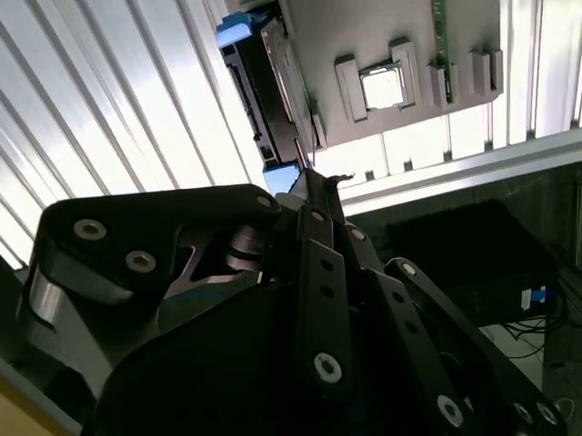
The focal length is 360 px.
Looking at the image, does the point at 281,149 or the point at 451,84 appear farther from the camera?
the point at 451,84

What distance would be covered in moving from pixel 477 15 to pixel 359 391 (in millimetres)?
322

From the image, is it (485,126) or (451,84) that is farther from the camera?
(485,126)

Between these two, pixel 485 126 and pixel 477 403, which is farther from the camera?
pixel 485 126

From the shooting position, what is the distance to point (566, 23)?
29.3 cm

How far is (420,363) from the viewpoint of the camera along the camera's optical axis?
0.238ft

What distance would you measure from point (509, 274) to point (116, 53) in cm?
108.9

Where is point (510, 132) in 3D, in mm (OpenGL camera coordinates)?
(213, 81, -344)

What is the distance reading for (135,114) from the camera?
1.130ft

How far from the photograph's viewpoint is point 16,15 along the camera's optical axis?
0.301 m

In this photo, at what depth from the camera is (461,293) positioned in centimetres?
105.7

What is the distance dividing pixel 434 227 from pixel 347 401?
1345 mm

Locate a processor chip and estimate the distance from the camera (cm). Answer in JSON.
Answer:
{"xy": [382, 85], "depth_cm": 30.9}

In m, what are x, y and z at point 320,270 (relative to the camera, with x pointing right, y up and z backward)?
(0.008, -0.014, -0.090)

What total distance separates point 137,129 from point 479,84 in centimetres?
31.5

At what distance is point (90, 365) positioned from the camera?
0.069 metres

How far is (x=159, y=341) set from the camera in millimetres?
63

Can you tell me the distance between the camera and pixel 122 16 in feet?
0.983
